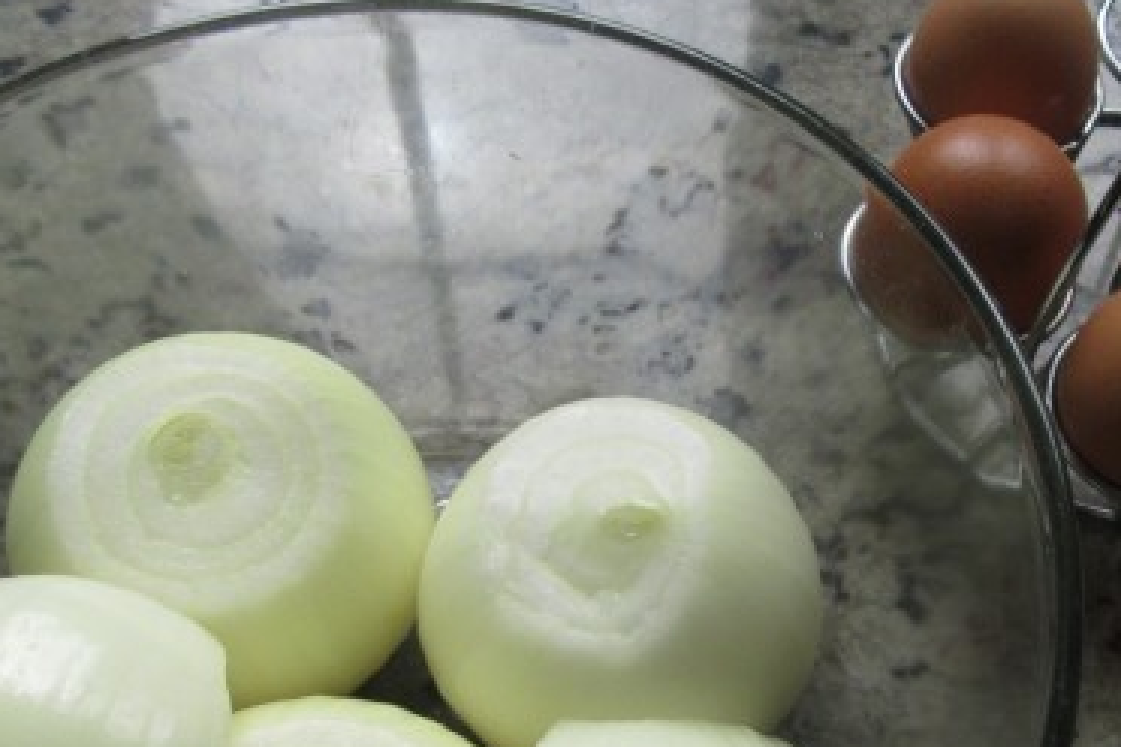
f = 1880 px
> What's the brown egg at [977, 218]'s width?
Something like 5 centimetres.
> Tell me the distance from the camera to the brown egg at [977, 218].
I'd say 35 centimetres.
